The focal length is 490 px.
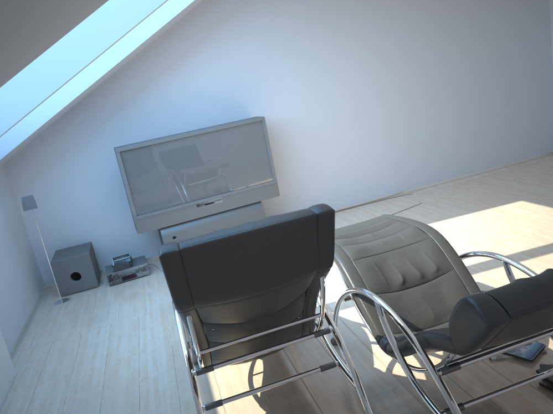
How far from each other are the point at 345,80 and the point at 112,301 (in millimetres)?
3819

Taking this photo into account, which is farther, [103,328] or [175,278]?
[103,328]

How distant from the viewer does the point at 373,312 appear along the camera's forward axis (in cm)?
274

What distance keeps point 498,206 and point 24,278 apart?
16.9 feet

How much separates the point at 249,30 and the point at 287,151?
59.7 inches

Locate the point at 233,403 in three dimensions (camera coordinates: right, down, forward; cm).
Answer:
(-26, 118, 295)

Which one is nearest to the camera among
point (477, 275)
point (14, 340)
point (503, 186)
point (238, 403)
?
point (238, 403)

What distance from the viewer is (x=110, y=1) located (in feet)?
11.4

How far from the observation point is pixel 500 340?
5.93 ft

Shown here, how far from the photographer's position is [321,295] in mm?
2372

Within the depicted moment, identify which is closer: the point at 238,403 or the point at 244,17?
the point at 238,403

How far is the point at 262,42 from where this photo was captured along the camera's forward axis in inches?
231

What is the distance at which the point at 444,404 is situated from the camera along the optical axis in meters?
2.60

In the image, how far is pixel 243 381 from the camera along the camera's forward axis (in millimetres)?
3150

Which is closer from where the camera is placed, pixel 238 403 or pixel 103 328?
pixel 238 403

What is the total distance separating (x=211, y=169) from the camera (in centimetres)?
552

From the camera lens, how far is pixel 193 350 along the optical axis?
2518 mm

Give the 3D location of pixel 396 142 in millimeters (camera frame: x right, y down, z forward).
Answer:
(1606, -864, 6584)

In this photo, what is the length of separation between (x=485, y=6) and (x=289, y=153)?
3308mm

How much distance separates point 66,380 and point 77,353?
400 mm

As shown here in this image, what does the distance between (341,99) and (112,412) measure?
454cm

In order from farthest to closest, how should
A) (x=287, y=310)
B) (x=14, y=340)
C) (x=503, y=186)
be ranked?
(x=503, y=186), (x=14, y=340), (x=287, y=310)

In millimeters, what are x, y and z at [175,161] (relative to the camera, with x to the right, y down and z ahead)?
(-1099, -500, 5366)
